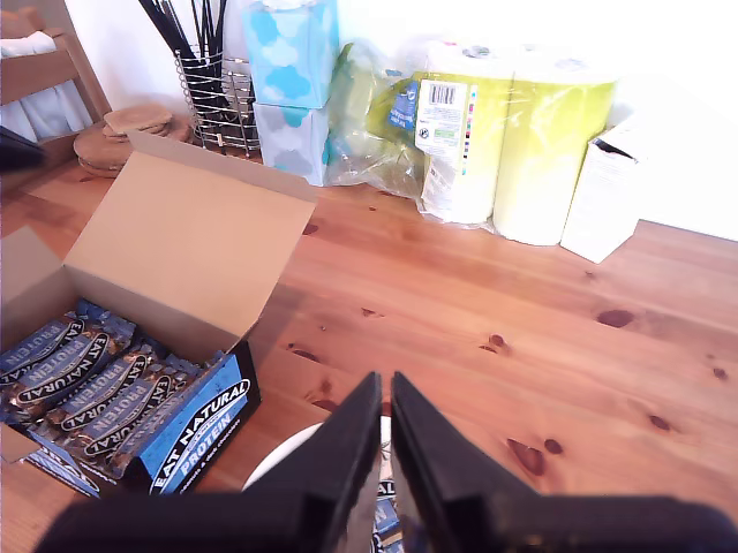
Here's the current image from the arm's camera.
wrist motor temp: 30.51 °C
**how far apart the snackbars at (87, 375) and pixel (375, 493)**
469 millimetres.

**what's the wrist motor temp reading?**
30.51 °C

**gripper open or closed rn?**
Closed, or nearly so

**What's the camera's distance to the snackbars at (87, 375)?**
494 millimetres.

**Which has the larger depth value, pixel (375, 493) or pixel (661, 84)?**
Pixel (661, 84).

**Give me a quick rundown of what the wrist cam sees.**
A wooden surface with an open cardboard box of Eat Natural Protein bars on the left and a white round plate partly hidden behind the gripper at the bottom. Along the back wall are wrapped paper rolls, blue patterned boxes, a wire holder with black sticks and a small white box.

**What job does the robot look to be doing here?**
It seems to be moving snack bars between the box and the white plate.

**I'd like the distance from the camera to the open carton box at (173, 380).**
498 millimetres.

